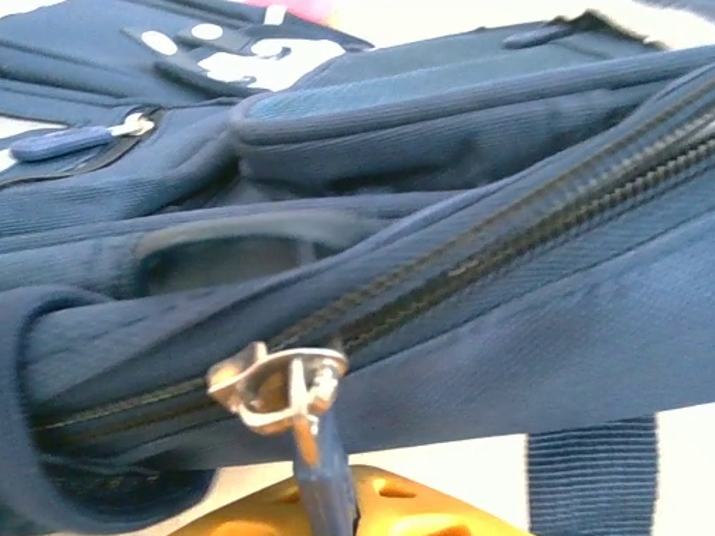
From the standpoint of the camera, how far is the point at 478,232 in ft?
0.259

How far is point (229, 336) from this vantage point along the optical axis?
3.32 inches

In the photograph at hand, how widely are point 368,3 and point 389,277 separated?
23.05 inches

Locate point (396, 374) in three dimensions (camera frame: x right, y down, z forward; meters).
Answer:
(0.006, 0.017, 0.087)

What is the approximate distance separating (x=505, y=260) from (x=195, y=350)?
0.049 meters

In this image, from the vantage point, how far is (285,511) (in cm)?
7.4

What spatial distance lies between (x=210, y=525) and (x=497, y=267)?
0.053m

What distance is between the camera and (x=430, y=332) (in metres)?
0.084

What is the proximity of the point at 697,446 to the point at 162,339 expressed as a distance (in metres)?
0.286

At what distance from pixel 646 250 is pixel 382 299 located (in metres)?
0.039

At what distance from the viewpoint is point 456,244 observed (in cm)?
7.9

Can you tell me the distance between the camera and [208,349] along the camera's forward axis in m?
0.085

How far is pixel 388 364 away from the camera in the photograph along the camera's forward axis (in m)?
0.086

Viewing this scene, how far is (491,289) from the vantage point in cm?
8.2

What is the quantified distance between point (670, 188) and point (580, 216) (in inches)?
0.51

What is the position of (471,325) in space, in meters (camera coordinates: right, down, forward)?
(0.017, 0.009, 0.084)

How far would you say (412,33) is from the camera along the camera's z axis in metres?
0.567

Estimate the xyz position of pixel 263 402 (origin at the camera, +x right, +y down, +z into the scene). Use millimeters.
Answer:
(-11, 16, 65)
